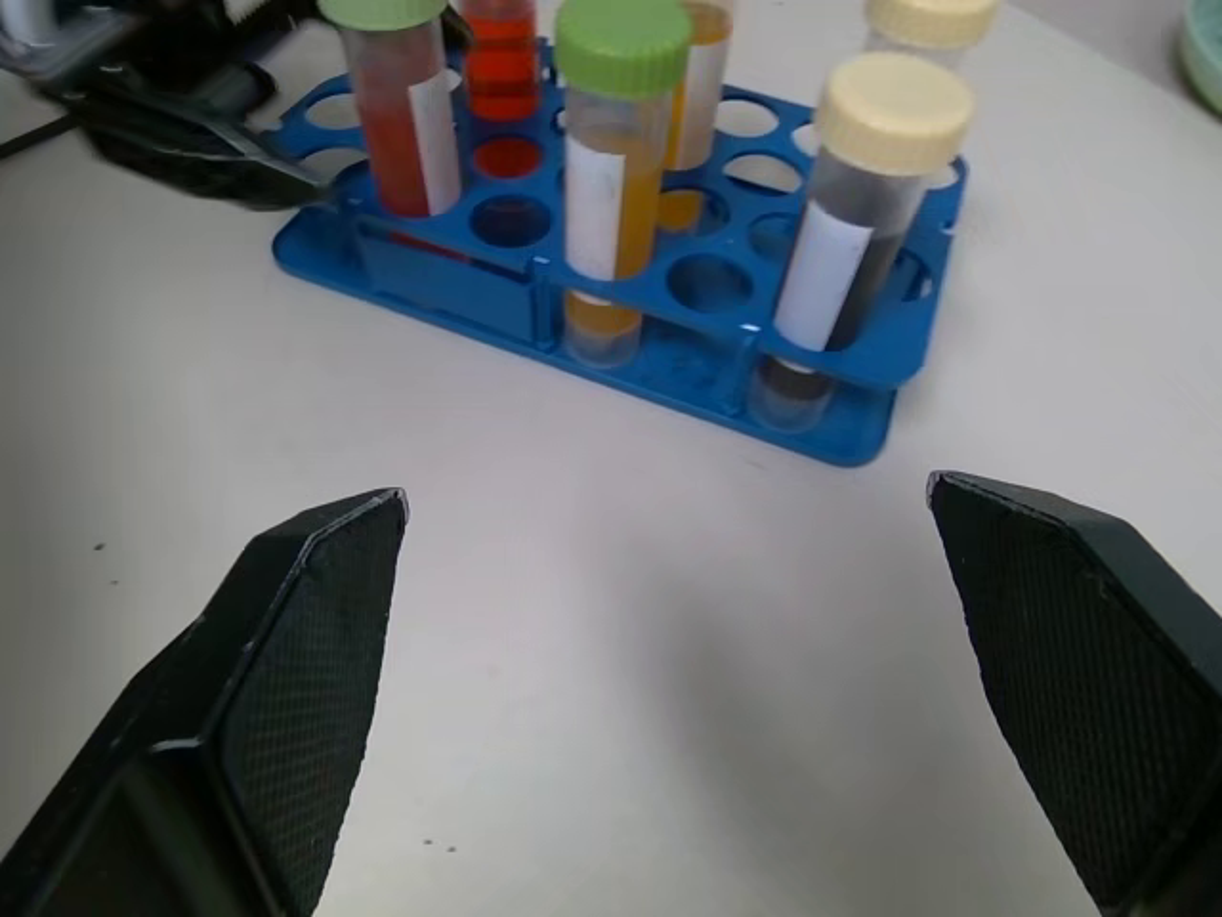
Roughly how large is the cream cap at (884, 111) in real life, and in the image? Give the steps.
True span: about 3.3 cm
Edges: (826, 92), (963, 138)
Span in pixels = sqrt((963 - 826)^2 + (138 - 92)^2) = 145 px
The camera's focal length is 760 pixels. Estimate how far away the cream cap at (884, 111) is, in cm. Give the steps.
Depth = focal length * true span / span in pixels = 760 * 3.3 / 145 = 17.3 cm
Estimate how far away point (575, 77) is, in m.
0.191
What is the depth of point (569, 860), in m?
0.184
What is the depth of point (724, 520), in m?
0.241
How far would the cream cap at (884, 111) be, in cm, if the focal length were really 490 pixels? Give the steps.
Depth = focal length * true span / span in pixels = 490 * 3.3 / 145 = 11.2 cm
